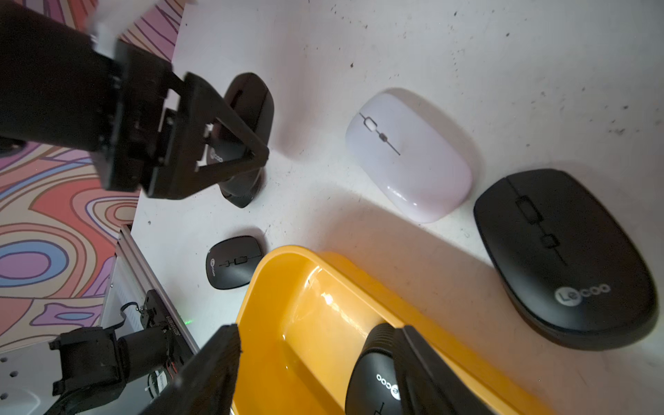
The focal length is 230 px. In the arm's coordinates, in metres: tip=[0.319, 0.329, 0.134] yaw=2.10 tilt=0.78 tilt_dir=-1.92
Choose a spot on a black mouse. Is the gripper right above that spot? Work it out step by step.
Black mouse: pixel (233, 258)
Where the gripper would land: (375, 304)
Error right in the picture: about -0.191 m
Error up in the picture: about 0.013 m
Picture right, in the arm's axes = (cos(yaw), sin(yaw)) = (cos(2.10), sin(2.10)) = (-0.505, 0.863)
Picture up, in the arm's axes = (-sin(yaw), cos(yaw)) = (-0.863, -0.505)
Move = error right * picture right + error up * picture up = -0.191 * (-0.505, 0.863) + 0.013 * (-0.863, -0.505) = (0.085, -0.171) m
New position = tip + move = (0.319, 0.329) + (0.085, -0.171) = (0.404, 0.158) m
Length of the move = sqrt(0.085^2 + (-0.171)^2) = 0.191 m
Lined up (within 0.02 m)? 0.191 >= 0.02, so no
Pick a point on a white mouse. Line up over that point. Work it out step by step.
White mouse: pixel (409, 160)
Where the gripper would land: (375, 304)
Error right in the picture: about 0.014 m
Error up in the picture: about 0.096 m
Picture right, in the arm's axes = (cos(yaw), sin(yaw)) = (cos(2.10), sin(2.10)) = (-0.505, 0.863)
Picture up, in the arm's axes = (-sin(yaw), cos(yaw)) = (-0.863, -0.505)
Move = error right * picture right + error up * picture up = 0.014 * (-0.505, 0.863) + 0.096 * (-0.863, -0.505) = (-0.090, -0.036) m
New position = tip + move = (0.319, 0.329) + (-0.090, -0.036) = (0.229, 0.293) m
Length of the move = sqrt((-0.090)^2 + (-0.036)^2) = 0.097 m
Lined up before moving (within 0.02 m)? 0.097 >= 0.02, so no
